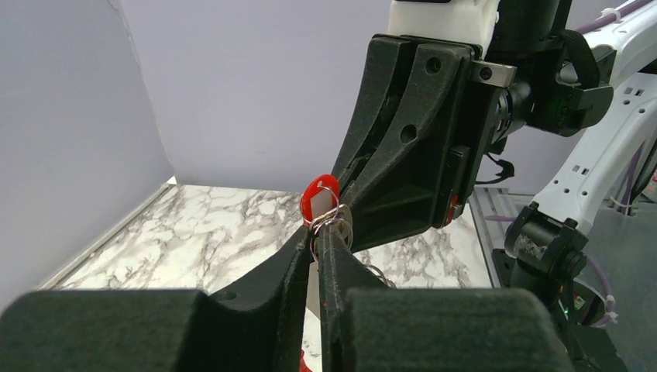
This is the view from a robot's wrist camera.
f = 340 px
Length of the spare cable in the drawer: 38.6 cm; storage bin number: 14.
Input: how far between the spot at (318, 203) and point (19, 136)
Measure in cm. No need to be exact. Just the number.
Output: 61
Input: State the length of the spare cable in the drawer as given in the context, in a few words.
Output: 38.6 cm
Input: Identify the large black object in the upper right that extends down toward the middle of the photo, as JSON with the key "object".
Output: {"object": "robot gripper"}
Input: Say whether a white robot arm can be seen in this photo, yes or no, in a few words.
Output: Yes, on the right side.
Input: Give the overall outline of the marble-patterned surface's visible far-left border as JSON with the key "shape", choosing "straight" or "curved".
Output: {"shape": "straight"}
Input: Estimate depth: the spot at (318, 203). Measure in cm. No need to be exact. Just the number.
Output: 16
